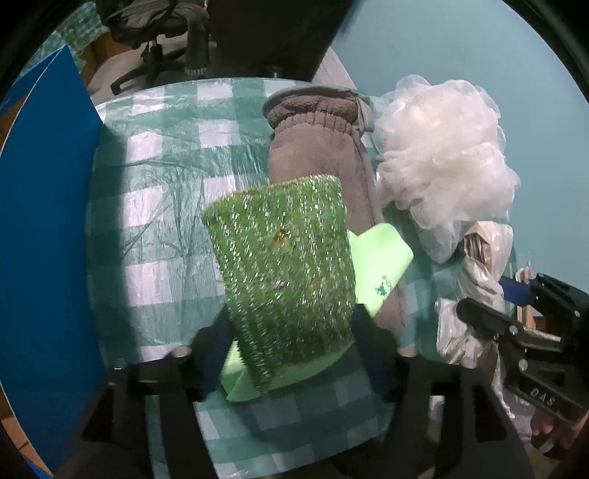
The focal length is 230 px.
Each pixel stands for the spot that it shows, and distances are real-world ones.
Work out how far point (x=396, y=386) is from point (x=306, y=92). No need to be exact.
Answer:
7 in
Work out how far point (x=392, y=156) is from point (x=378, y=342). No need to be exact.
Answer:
6 in
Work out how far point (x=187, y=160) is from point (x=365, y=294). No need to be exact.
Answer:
7 in
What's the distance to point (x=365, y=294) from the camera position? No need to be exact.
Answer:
6 in
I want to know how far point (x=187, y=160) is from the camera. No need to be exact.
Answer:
6 in
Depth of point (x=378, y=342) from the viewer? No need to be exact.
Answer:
3 in
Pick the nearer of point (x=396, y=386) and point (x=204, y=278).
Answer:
point (x=396, y=386)
